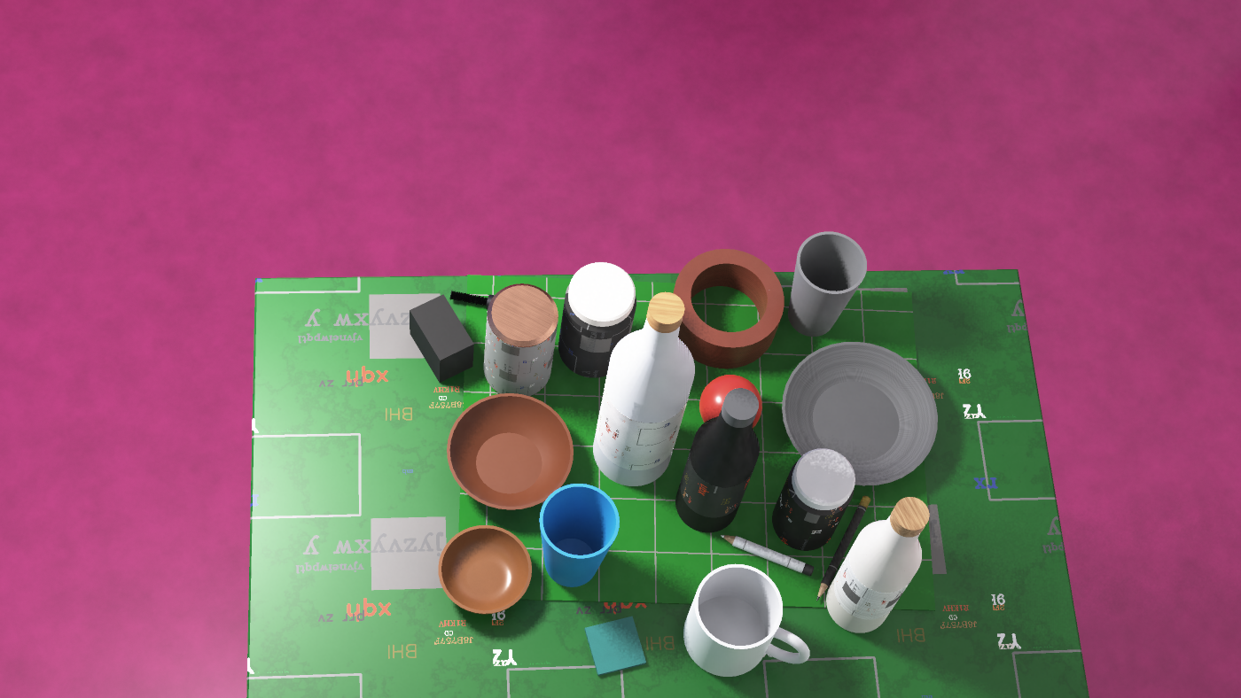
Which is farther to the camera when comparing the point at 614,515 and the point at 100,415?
the point at 100,415

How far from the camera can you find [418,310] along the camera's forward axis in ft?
6.292

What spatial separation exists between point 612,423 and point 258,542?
1.152 feet

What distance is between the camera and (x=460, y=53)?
125.30 inches

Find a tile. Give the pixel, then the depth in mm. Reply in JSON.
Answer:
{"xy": [615, 646], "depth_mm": 1839}

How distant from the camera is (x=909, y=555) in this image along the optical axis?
5.657 feet

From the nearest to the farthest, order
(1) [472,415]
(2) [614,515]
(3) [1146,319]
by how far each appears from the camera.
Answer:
(2) [614,515] → (1) [472,415] → (3) [1146,319]

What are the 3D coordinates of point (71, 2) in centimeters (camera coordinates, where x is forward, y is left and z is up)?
(315.9, 86.8, 54.9)

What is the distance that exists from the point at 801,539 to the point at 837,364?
7.86 inches

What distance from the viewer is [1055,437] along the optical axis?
117.29 inches

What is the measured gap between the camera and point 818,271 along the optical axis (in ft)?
6.496

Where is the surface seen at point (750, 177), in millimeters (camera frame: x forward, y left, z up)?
(3130, -203, 269)

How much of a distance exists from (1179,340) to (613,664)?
1.542m

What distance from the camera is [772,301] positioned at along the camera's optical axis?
6.431 feet

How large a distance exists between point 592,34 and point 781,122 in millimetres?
337

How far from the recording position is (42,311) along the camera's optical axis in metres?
2.920

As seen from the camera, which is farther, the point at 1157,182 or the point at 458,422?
the point at 1157,182

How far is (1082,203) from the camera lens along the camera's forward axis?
316.5cm
